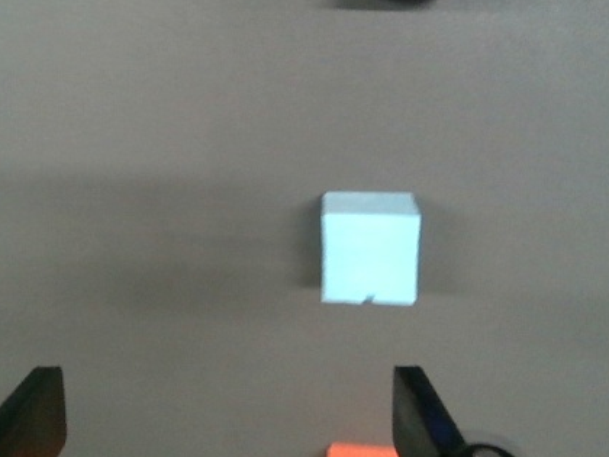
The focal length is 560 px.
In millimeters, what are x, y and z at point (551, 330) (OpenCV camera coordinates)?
(182, 74, 438)

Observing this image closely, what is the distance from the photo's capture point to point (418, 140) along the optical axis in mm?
402

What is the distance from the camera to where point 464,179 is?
40.8 cm

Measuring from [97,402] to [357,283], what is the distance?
26.4cm

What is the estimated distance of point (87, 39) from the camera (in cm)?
39.1

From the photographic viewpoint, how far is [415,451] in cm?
13.4

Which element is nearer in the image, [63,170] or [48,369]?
[48,369]

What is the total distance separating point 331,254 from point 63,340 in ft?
0.833

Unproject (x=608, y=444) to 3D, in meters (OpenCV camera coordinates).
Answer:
(0.231, 0.164, 0.462)

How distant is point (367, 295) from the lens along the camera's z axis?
0.371 metres

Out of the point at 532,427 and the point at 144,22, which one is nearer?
the point at 144,22

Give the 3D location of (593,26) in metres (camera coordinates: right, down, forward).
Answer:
(0.189, -0.133, 0.375)

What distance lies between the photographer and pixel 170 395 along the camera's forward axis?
0.472 meters

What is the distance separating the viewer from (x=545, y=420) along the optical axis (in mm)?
459

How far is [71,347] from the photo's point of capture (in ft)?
1.525

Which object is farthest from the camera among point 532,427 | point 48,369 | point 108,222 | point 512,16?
point 532,427

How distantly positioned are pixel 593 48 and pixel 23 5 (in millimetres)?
400

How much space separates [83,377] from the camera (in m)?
0.473

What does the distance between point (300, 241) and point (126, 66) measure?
0.602ft

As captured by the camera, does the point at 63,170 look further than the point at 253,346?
No

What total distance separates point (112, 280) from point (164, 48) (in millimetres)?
189

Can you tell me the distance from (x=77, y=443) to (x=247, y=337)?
0.190 m

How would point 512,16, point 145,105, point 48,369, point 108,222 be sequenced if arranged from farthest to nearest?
point 108,222 → point 145,105 → point 512,16 → point 48,369
